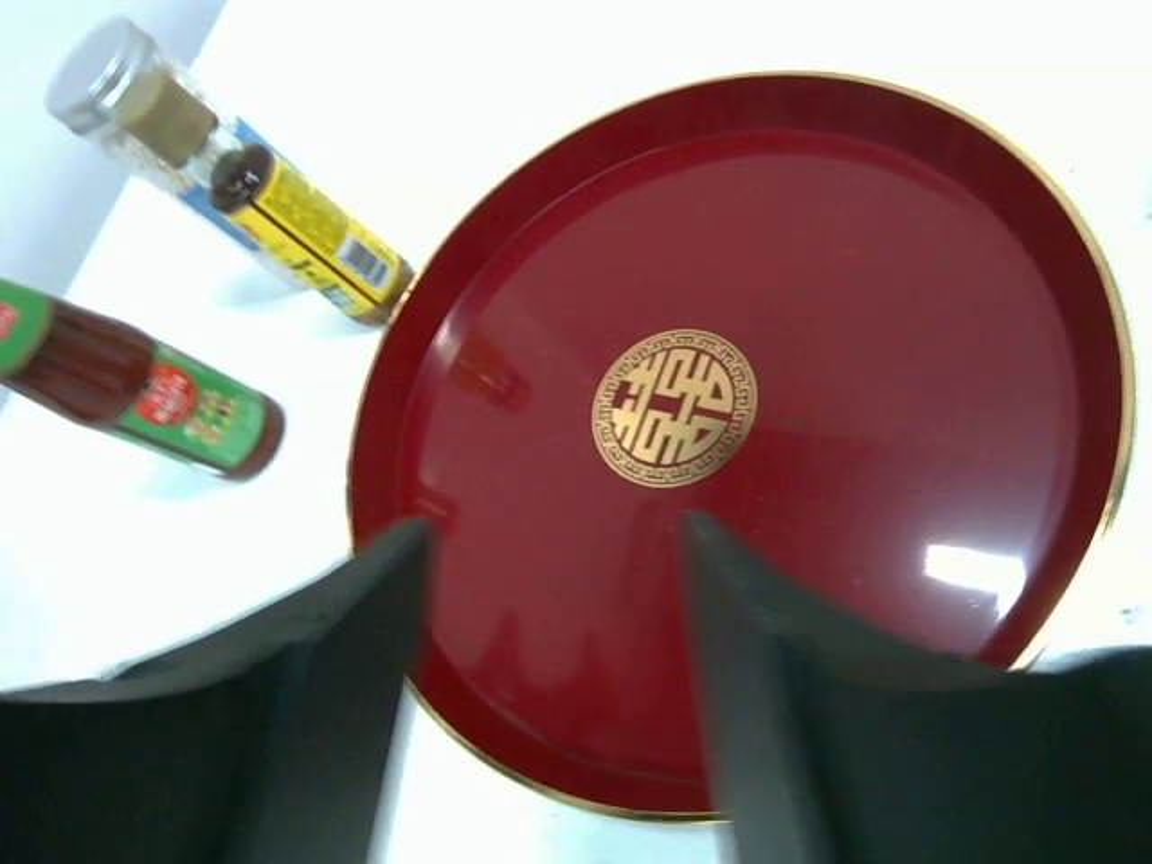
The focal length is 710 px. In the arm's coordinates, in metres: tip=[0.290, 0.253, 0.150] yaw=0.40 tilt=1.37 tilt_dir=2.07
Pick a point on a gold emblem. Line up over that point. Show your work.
Gold emblem: pixel (672, 409)
Going straight down, the gripper lands at: (725, 636)
Error right in the picture ≈ -0.011 m
Error up in the picture ≈ 0.093 m
Picture right, in the arm's axes = (cos(yaw), sin(yaw)) = (cos(0.40), sin(0.40)) = (0.921, 0.389)
Picture up, in the arm's axes = (-sin(yaw), cos(yaw)) = (-0.389, 0.921)
Move = error right × picture right + error up × picture up = -0.011 × (0.921, 0.389) + 0.093 × (-0.389, 0.921) = (-0.046, 0.081) m
New position = tip + move = (0.290, 0.253) + (-0.046, 0.081) = (0.244, 0.334) m
Length of the move = √((-0.046)² + 0.081²) = 0.093 m
Already lined up (within 0.02 m)? 0.093 ≥ 0.02, so no
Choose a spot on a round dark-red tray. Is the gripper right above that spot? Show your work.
Round dark-red tray: pixel (864, 254)
Going straight down, the gripper lands at: (725, 636)
Error right in the picture ≈ 0.074 m
Error up in the picture ≈ 0.140 m
Picture right, in the arm's axes = (cos(yaw), sin(yaw)) = (cos(0.40), sin(0.40)) = (0.921, 0.389)
Picture up, in the arm's axes = (-sin(yaw), cos(yaw)) = (-0.389, 0.921)
Move = error right × picture right + error up × picture up = 0.074 × (0.921, 0.389) + 0.140 × (-0.389, 0.921) = (0.014, 0.158) m
New position = tip + move = (0.290, 0.253) + (0.014, 0.158) = (0.304, 0.411) m
Length of the move = √(0.014² + 0.158²) = 0.159 m
Lined up (within 0.02 m)? 0.159 ≥ 0.02, so no
